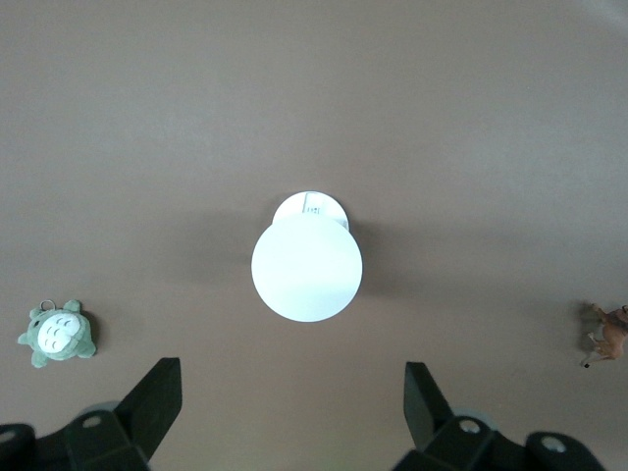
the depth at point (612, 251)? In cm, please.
About 62.0 cm.
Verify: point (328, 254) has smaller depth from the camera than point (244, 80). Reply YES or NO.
YES.
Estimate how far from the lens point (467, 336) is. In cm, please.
About 64.2 cm.
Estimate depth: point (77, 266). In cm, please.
About 62.7 cm.
